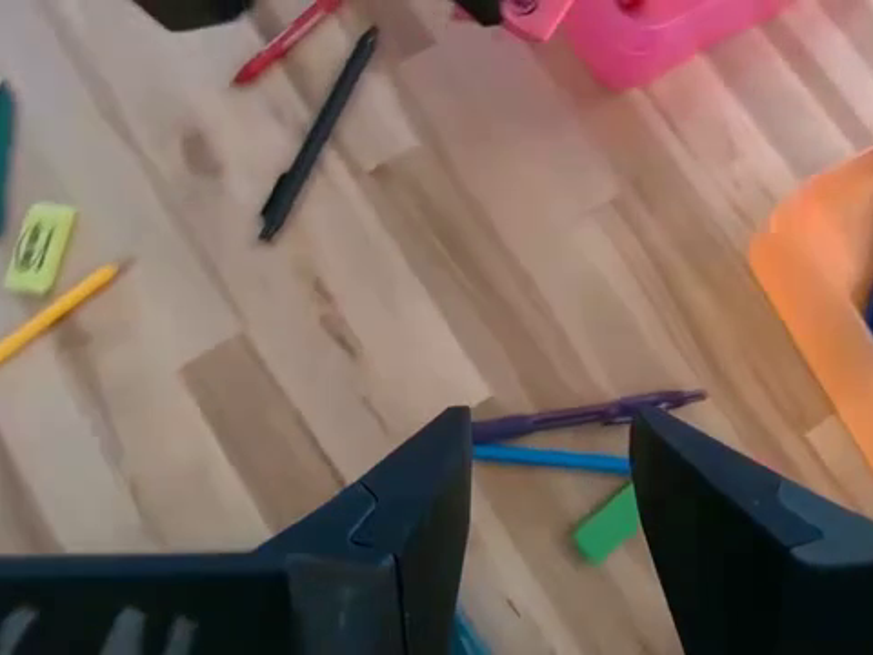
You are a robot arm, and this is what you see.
To get my fingers lined up with the green eraser seen at column 602, row 524, which way and how far do I move sideways? Use meters. Answer in a sentence. The side offset from the fingertips to the green eraser seen at column 602, row 524 works out to 0.040 metres right.
Does the end effector have to travel left to line up with the purple pen seen at column 582, row 417? (yes/no) no
vertical offset, wrist-cam image, gripper line to the green eraser seen at column 602, row 524
Use meters. Answer in a sentence. Seen from the wrist camera, the green eraser seen at column 602, row 524 sits off the gripper axis vertically, at 0.146 metres down.
Suppose you drive the end effector forward by 0.24 metres. Would you still come up short of the green eraser seen at column 602, row 524? (yes/no) no
How far does the camera sit from the blue pen seen at column 544, row 461? Use meters. Answer in a sentence. The blue pen seen at column 544, row 461 is at a depth of 0.308 metres.
Tell me the along-axis distance from the gripper's tips to the purple pen seen at column 582, row 417. Use meters. Answer in a sentence. The forward offset of the purple pen seen at column 582, row 417 from the gripper's fingertips along the approach axis is 0.184 metres.
